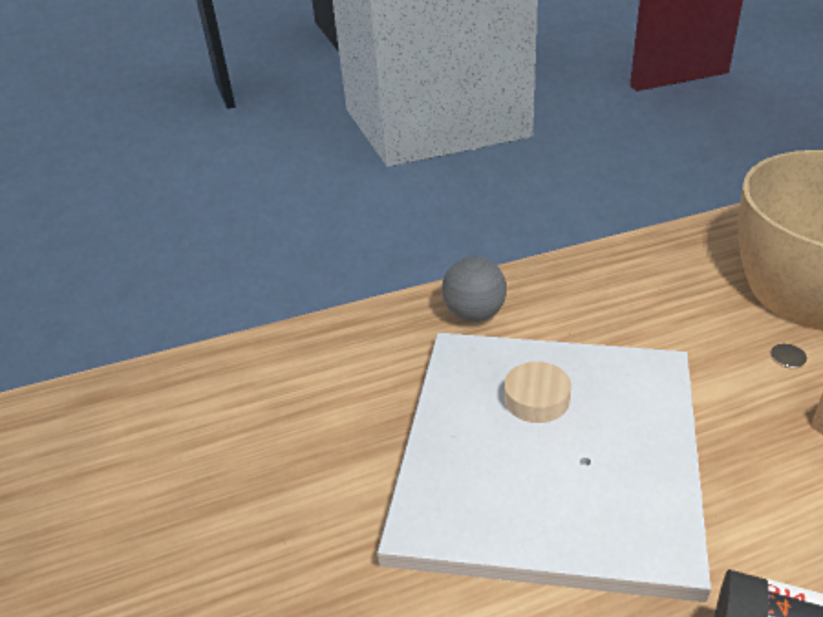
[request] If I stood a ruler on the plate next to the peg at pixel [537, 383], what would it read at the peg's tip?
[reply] 0.012 meters
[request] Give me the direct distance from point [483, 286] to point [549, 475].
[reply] 0.140 meters
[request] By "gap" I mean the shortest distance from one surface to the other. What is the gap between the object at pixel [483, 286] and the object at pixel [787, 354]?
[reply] 0.171 meters
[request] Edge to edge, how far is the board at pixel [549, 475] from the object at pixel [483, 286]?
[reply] 0.015 meters
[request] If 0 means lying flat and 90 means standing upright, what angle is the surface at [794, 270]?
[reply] 83 deg
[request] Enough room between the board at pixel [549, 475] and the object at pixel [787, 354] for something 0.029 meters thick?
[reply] Yes
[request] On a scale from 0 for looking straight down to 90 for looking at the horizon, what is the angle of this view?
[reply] 52 deg
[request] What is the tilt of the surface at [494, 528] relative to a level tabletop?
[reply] 0 deg
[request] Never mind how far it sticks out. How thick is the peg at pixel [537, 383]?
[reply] 0.038 meters
